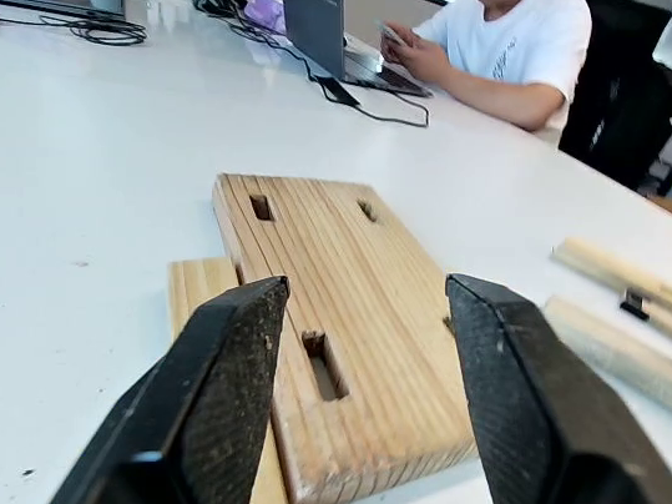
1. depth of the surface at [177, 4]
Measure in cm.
About 98.6 centimeters
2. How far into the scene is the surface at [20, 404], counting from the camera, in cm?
About 14.9 centimeters
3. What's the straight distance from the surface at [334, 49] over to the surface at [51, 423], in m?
About 0.775 meters
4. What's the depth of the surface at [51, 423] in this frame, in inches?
About 5.7 inches
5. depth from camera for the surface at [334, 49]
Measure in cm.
About 75.9 centimeters
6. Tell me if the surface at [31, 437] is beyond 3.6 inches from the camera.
Yes
